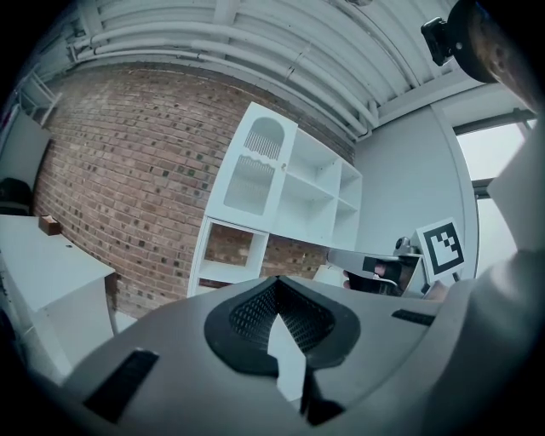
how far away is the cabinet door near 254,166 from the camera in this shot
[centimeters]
That's 57 centimeters.
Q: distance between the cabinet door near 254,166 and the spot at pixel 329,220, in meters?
I'd say 0.56 meters.
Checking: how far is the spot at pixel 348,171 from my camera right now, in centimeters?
93 centimeters, roughly.
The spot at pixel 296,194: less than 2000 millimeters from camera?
yep
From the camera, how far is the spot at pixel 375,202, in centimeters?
104 centimeters from the camera.
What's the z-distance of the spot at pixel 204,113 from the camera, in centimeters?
Estimated at 74 centimeters.
